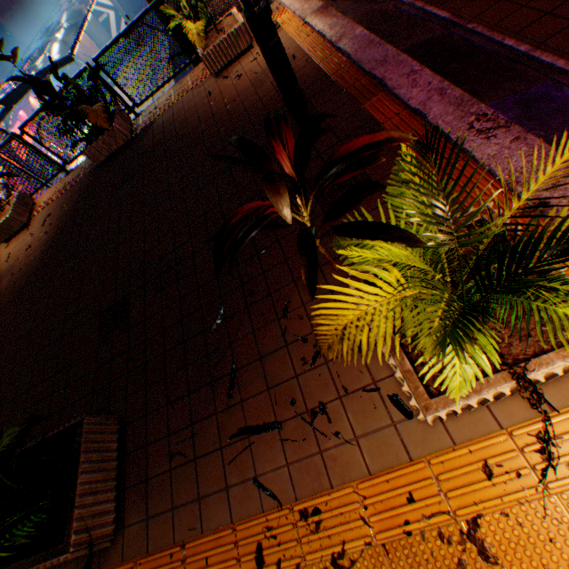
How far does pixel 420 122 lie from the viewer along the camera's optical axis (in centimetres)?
297

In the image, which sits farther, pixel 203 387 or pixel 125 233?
pixel 125 233

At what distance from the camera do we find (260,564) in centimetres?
198

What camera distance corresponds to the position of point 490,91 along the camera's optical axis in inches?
109

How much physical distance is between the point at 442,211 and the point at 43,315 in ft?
20.4

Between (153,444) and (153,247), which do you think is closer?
(153,444)

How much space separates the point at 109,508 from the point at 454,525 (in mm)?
2770

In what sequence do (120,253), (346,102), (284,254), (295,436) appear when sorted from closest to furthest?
(295,436) → (284,254) → (346,102) → (120,253)

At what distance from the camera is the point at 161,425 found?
286cm

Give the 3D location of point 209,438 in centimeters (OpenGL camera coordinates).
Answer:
(-68, -139, -256)

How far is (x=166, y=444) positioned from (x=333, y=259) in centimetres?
240

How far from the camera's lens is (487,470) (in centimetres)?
167

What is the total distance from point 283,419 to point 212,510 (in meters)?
0.91

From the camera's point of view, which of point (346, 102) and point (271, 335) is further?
point (346, 102)

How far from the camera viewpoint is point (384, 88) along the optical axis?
135 inches

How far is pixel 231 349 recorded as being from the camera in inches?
112

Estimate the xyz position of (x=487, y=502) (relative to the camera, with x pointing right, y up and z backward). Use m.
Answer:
(1.15, -1.23, -1.61)

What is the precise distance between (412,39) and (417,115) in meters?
1.49

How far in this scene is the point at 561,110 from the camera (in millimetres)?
2424

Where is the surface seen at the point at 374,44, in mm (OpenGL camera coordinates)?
(1213, 3221, -3824)

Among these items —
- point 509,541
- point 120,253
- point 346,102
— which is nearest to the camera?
point 509,541

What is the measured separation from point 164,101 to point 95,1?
25.6m

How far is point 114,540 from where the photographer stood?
2.56 m
